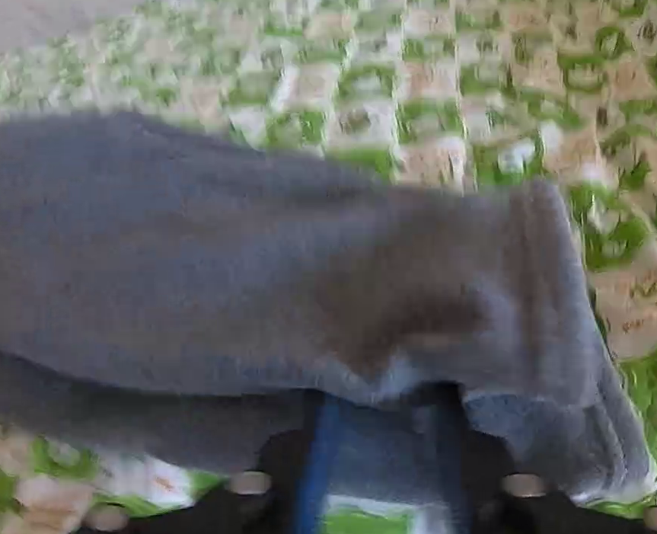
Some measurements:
[INFO] depth to point column 576, row 129 (inches): 8
[INFO] distance from camera to point column 334, row 32 (inches): 12
[INFO] point column 23, row 480 distance from lens (inches): 6
[INFO] point column 617, row 207 depth estimate (inches): 7
